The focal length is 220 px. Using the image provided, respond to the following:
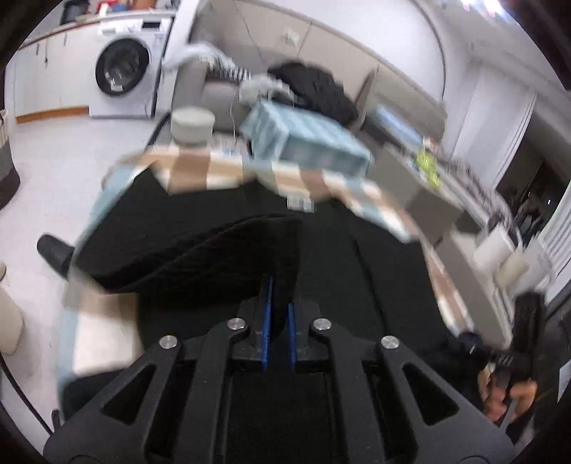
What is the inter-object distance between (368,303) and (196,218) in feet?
0.996

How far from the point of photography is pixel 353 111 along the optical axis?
1.664 metres

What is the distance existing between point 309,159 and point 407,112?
254.6 centimetres

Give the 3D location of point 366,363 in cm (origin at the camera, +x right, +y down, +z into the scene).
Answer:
(3.2, 5.0, 6.3)

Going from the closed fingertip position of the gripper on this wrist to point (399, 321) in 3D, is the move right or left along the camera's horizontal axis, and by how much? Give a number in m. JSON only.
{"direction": "right", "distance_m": 0.205}

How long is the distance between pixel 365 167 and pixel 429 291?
110.2cm

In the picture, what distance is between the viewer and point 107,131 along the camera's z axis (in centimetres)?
126.7

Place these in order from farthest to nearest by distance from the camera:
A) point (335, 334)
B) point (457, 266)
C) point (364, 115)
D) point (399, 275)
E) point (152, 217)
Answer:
point (364, 115)
point (457, 266)
point (399, 275)
point (152, 217)
point (335, 334)

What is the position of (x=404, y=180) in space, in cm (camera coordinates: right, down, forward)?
(61.3, -21.6, 94.1)

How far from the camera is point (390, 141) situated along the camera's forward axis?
2.093 metres

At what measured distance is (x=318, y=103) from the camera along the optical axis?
1.596 meters

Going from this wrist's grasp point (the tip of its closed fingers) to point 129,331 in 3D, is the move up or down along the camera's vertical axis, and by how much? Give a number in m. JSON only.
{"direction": "down", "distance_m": 0.089}

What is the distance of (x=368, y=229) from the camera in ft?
1.501

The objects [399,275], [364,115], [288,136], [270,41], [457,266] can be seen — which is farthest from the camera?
[364,115]

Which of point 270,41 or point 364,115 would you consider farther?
point 364,115

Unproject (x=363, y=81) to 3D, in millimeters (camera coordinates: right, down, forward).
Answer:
(1088, -1852, 2262)

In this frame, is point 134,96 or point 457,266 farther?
point 134,96

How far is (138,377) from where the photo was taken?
0.159ft

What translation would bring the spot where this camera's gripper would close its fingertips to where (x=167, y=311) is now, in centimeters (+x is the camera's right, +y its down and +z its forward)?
(-12.8, 6.6, 8.6)

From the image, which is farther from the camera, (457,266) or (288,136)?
(288,136)

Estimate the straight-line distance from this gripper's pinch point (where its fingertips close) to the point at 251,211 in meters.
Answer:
0.260

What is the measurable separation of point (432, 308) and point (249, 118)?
1.626 m

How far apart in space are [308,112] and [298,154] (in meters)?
0.679

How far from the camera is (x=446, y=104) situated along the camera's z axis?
245.3cm

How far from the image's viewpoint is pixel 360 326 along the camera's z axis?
0.285m

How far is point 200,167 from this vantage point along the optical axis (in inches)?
17.55

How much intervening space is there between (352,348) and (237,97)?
1.763 meters
